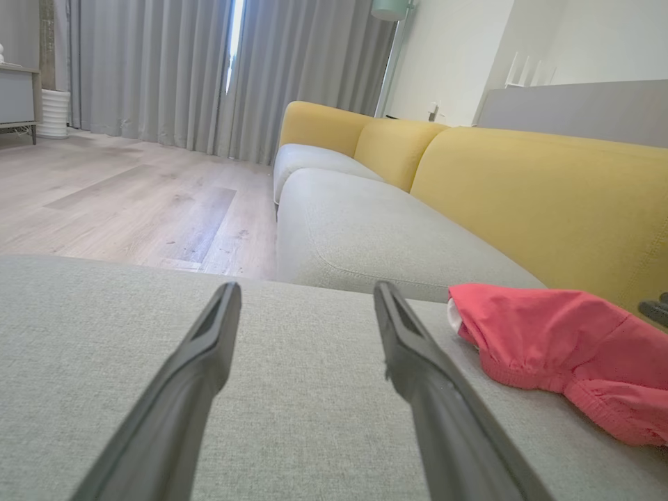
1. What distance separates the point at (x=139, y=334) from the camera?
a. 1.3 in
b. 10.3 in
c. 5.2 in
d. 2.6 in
b
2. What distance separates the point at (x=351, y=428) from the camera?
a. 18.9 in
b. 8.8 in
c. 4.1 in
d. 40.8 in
b
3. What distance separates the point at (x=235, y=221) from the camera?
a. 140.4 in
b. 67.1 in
b
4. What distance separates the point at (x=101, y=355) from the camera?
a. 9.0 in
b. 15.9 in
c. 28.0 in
a
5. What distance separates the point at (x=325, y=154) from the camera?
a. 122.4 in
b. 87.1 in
b
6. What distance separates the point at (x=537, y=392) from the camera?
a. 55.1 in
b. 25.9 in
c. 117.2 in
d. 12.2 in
d
